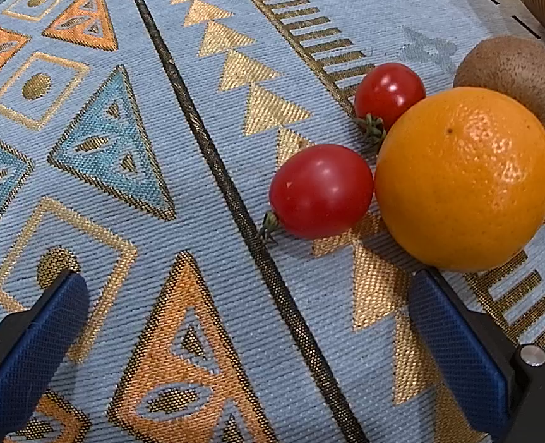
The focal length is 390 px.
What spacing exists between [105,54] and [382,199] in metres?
0.150

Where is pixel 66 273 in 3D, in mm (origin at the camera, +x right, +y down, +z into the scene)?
(-59, 17, 102)

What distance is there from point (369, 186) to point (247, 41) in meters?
0.105

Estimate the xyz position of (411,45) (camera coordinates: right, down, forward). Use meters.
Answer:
(0.074, -0.089, 0.180)

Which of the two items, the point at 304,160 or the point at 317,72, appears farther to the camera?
the point at 317,72

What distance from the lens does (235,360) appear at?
0.356ft

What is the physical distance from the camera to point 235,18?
0.602 ft

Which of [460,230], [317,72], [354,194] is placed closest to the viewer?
[460,230]

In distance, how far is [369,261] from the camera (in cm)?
12.5

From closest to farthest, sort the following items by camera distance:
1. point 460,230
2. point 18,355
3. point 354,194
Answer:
point 18,355, point 460,230, point 354,194

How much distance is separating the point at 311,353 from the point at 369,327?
0.020 m

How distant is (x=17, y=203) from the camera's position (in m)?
0.127

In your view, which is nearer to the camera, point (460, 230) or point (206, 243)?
point (460, 230)

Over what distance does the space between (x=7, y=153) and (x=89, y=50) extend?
0.070 meters

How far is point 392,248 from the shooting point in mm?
128

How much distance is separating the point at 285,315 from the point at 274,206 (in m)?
0.033

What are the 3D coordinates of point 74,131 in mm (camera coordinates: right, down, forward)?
(-83, -36, 144)

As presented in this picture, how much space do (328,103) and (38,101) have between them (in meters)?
0.133

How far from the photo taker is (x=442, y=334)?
0.311ft

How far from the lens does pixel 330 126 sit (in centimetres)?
15.1

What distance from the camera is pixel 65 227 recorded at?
0.408 feet

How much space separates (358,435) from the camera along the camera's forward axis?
0.099 m

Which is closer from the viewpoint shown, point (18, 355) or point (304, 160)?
point (18, 355)
